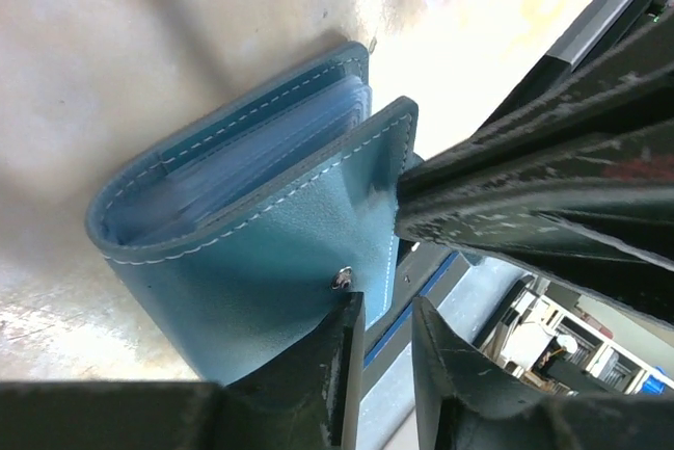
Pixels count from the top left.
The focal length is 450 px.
Q1. How far left or right of the fingertips is the wallet at [240, 220] in centimeters? No need to be exact. Number only. Positive means left.
A1. 3

